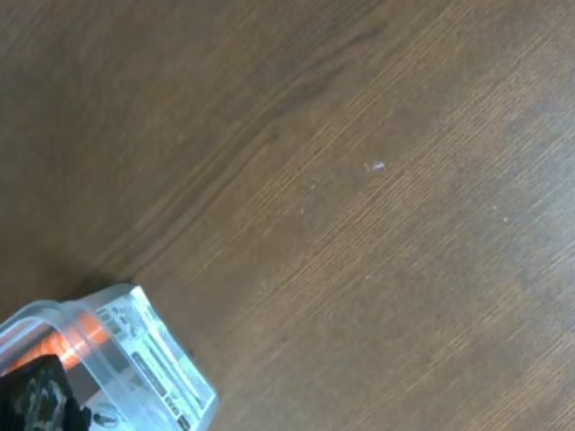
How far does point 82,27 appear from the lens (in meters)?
0.372

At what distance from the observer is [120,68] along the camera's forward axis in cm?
37.0

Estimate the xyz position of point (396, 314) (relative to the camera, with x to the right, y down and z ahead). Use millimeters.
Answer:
(73, 65, 354)

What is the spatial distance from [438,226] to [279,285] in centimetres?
11.3

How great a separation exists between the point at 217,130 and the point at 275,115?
0.041 meters

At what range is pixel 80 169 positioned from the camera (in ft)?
1.265

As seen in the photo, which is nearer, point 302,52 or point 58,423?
point 58,423

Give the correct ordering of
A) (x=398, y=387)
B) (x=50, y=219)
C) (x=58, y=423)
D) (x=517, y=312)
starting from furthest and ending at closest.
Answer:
1. (x=50, y=219)
2. (x=398, y=387)
3. (x=517, y=312)
4. (x=58, y=423)

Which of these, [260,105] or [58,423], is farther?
[260,105]

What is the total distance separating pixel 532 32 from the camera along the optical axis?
31.4 cm

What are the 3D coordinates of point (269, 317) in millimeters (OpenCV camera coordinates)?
(-11, 69, 371)

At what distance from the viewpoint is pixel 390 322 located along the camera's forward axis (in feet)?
1.165

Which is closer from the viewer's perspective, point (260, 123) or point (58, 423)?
point (58, 423)

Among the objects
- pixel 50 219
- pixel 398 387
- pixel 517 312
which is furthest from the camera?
pixel 50 219

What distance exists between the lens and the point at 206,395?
1.180 feet

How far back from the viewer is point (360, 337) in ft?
1.183

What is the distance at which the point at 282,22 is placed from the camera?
344mm

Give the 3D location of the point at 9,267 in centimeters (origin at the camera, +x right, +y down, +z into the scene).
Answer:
(-20.1, 3.7, 40.7)

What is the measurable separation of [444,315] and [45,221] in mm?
286

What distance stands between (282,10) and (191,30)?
6.3 cm

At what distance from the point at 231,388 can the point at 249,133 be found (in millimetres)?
177

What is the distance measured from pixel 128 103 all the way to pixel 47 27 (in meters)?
0.079

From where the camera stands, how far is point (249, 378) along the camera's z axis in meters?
0.380
